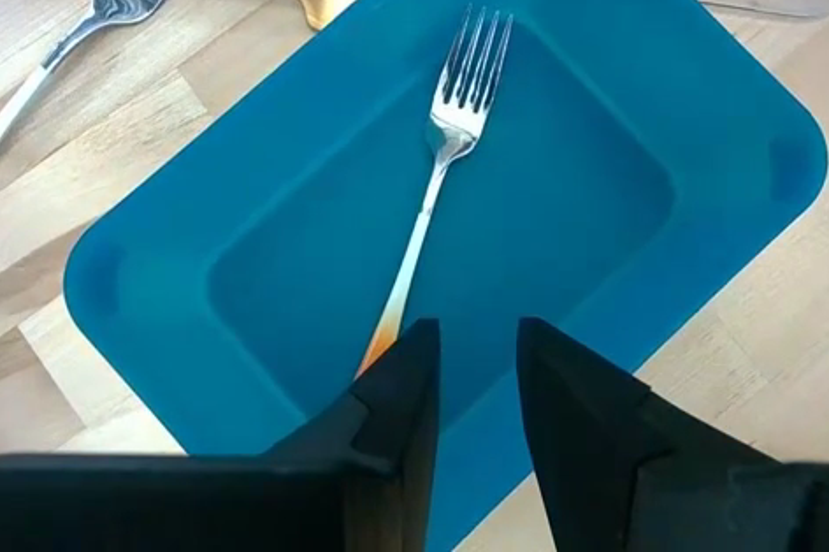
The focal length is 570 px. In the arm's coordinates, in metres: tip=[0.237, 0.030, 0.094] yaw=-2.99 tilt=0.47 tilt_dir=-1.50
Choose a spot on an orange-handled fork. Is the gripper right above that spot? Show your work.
Orange-handled fork: pixel (436, 183)
Spot straight below the gripper: (439, 325)
Gap right in the image: about -0.002 m
Gap up in the image: about 0.054 m
Image right, in the arm's axes = (cos(yaw), sin(yaw)) = (cos(-2.99), sin(-2.99)) = (-0.989, -0.151)
Image up, in the arm's axes = (-sin(yaw), cos(yaw)) = (0.151, -0.989)
Move = gap right * image right + gap up * image up = -0.002 * (-0.989, -0.151) + 0.054 * (0.151, -0.989) = (0.010, -0.053) m
Target = tip + move = (0.237, 0.030) + (0.010, -0.053) = (0.247, -0.023) m
Distance to move = sqrt(0.010^2 + (-0.053)^2) = 0.054 m
Lined up (within 0.02 m)? 0.054 >= 0.02, so no
